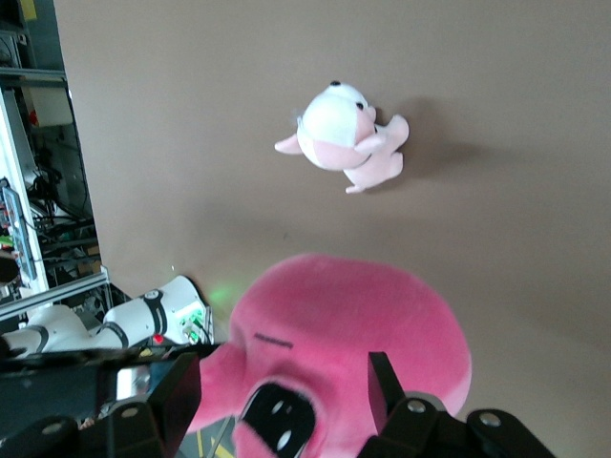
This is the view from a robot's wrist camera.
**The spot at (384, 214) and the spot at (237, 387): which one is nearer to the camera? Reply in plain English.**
Between the spot at (384, 214) and the spot at (237, 387), the one that comes first in depth is the spot at (237, 387).

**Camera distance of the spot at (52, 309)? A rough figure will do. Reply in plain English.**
The spot at (52, 309) sits 88 centimetres from the camera.

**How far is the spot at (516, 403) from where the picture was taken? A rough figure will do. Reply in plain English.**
The spot at (516, 403) lies at roughly 58 centimetres from the camera.

